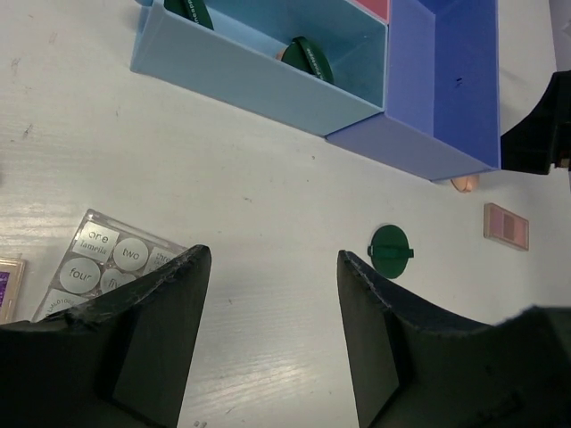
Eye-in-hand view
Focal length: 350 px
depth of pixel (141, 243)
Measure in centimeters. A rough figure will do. Estimated at 22 centimeters.
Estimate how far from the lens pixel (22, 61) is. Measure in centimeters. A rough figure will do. Around 20 centimeters.
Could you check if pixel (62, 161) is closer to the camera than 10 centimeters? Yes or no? no
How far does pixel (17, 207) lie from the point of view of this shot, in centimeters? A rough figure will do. Close to 19 centimeters.
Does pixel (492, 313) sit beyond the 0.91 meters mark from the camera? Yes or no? no
